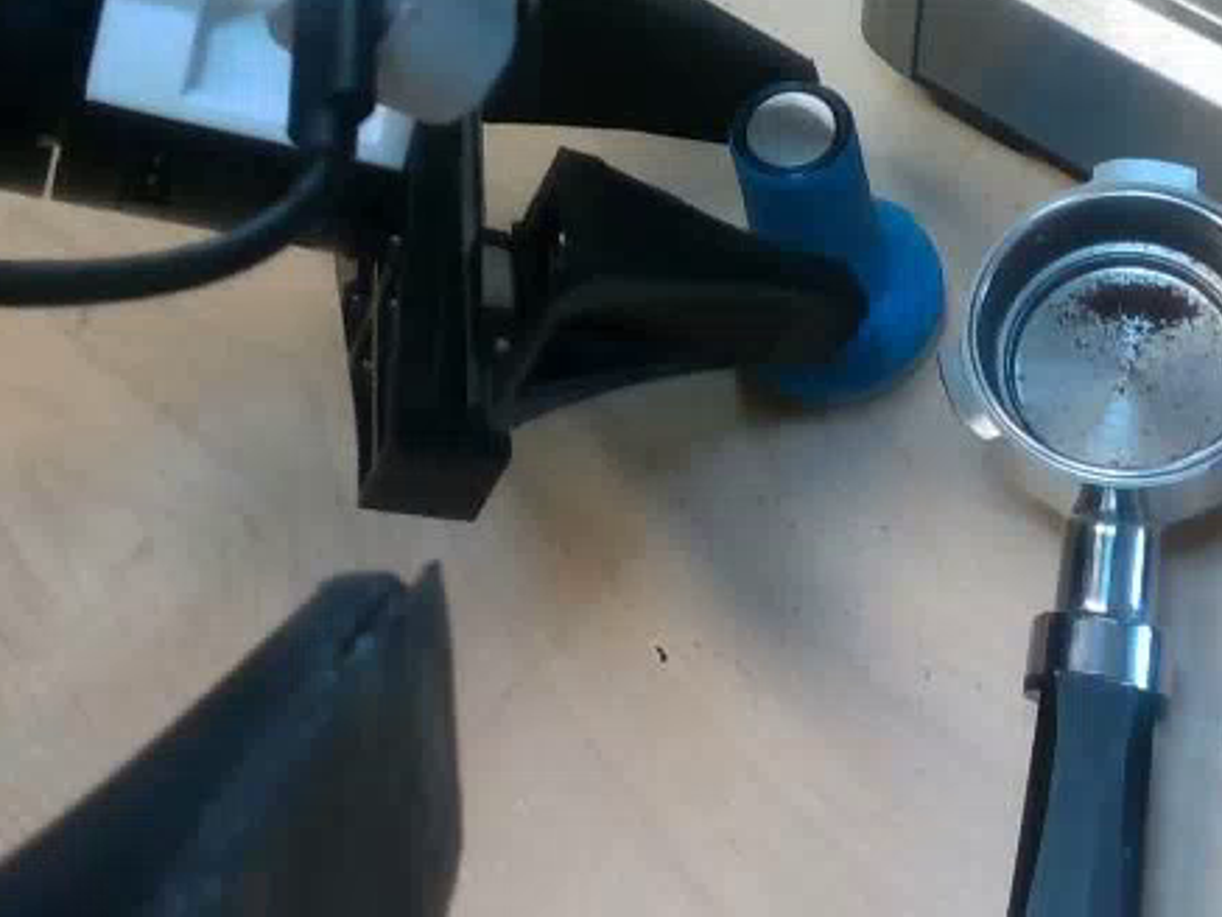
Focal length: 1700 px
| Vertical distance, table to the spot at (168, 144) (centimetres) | 12.7 |
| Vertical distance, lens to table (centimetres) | 33.4 |
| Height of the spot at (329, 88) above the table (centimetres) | 16.1 |
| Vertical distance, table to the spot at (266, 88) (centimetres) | 12.9 |
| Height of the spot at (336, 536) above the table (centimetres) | 0.0 |
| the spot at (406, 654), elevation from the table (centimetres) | 23.4 |
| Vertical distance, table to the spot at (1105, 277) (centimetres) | 5.2 |
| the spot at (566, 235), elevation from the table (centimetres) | 10.7 |
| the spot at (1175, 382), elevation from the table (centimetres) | 4.6 |
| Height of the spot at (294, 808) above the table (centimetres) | 25.0 |
